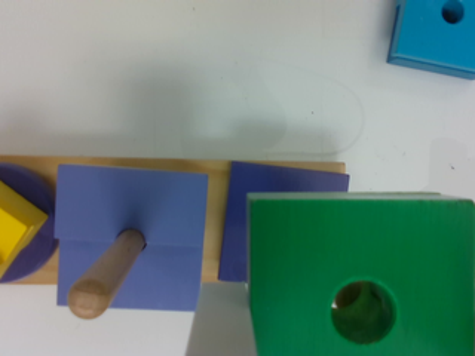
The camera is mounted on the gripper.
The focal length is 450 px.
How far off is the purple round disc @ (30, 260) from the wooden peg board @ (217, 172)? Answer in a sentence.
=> Going straight from the wooden peg board @ (217, 172) to the purple round disc @ (30, 260) covers 5.1 in.
